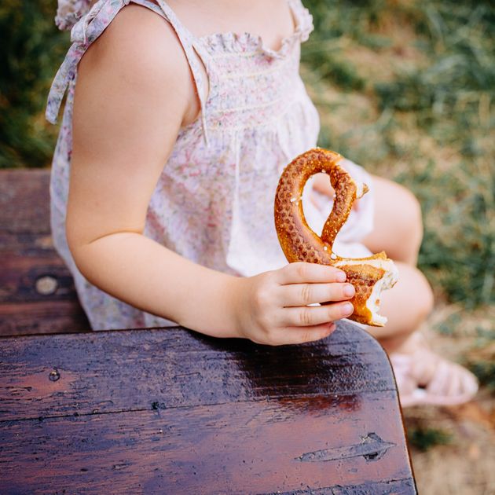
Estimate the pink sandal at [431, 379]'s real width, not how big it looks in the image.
5.6 centimetres

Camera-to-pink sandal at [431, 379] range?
Estimated at 95.5 centimetres.

